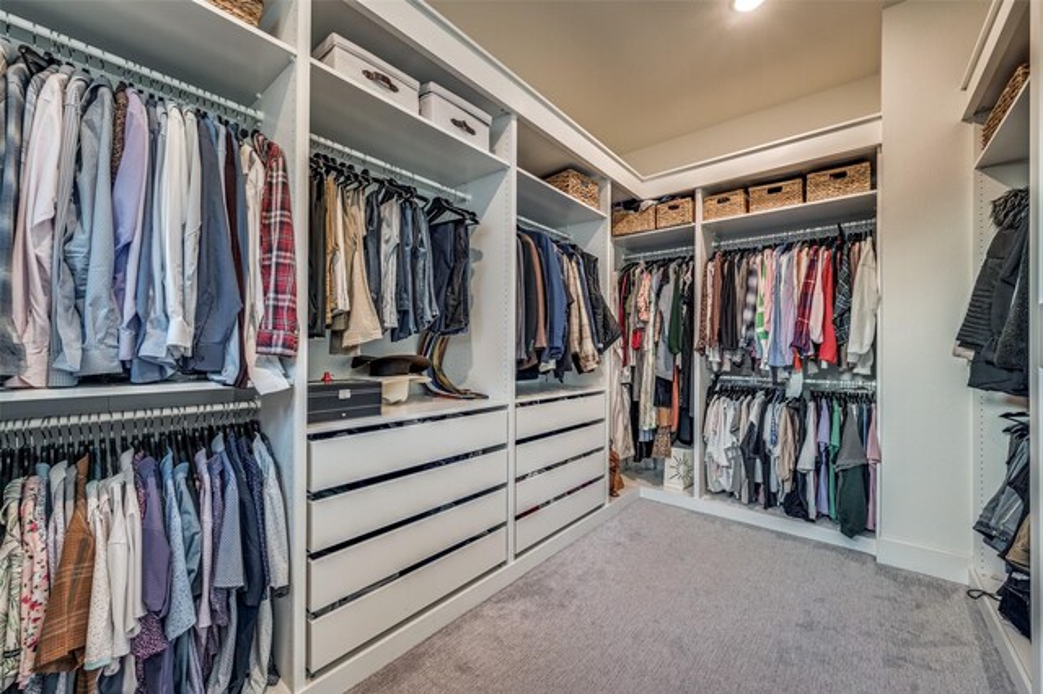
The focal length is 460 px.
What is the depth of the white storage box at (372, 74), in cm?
162.5
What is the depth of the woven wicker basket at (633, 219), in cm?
324.8
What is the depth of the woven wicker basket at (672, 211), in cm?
304.3
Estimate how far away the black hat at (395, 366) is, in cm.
199.3
